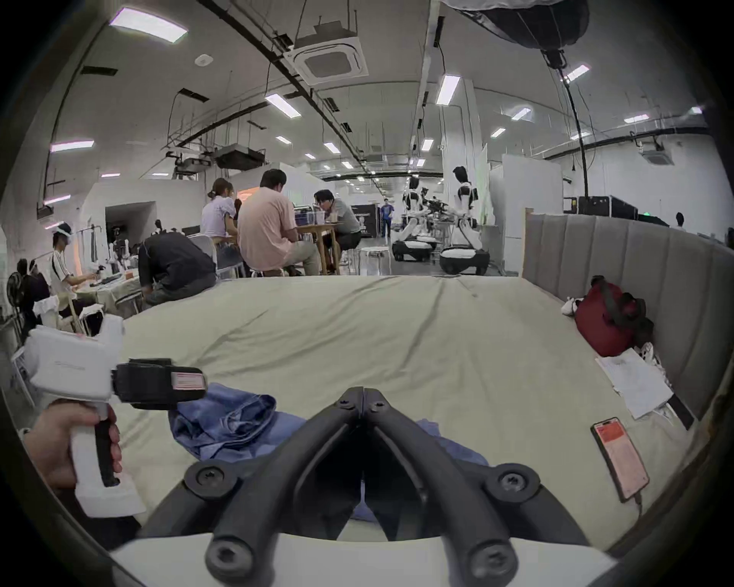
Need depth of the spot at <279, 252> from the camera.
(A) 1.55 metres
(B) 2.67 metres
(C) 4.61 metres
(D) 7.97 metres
A
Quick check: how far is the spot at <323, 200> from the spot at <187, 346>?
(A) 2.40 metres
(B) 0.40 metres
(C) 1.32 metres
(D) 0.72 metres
A
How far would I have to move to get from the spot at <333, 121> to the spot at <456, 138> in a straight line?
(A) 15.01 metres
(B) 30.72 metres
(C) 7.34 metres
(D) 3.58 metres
D
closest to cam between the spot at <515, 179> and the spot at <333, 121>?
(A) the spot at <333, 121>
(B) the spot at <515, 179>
B
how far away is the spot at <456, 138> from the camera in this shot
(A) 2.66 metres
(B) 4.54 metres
B
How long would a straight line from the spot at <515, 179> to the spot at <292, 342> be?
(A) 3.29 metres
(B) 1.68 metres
A
